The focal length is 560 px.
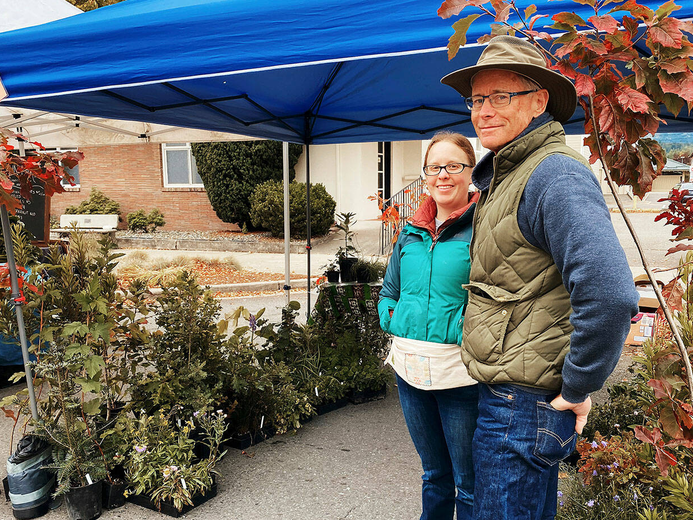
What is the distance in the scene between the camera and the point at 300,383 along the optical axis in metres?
4.15

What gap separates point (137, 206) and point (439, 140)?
1738cm

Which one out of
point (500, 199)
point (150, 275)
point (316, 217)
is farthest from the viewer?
point (316, 217)

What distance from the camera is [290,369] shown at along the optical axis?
13.7 ft

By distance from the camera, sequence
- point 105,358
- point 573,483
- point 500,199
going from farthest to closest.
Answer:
point 105,358 → point 573,483 → point 500,199

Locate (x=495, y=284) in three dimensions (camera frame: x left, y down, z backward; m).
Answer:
(-0.41, 0.07, -1.53)

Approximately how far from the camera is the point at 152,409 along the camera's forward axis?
3288mm

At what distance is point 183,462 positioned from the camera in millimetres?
2943

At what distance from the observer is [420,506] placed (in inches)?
117

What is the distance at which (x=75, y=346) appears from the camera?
283 centimetres

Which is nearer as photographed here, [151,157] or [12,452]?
[12,452]

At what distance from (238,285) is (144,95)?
6.30 metres

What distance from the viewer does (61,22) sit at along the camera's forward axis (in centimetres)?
277

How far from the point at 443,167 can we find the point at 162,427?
81.3 inches

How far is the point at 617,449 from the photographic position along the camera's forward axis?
8.34 feet

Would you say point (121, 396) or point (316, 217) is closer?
point (121, 396)

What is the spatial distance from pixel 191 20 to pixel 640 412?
3108 millimetres

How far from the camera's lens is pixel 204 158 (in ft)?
51.7

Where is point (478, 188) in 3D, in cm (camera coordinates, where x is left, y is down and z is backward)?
(-42, -22, -176)

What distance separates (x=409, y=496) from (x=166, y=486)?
1314 mm

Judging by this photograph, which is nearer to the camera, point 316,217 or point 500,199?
point 500,199

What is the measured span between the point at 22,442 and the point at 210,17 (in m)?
2.36

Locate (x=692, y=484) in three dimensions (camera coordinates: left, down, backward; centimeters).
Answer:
(-124, 81, -199)
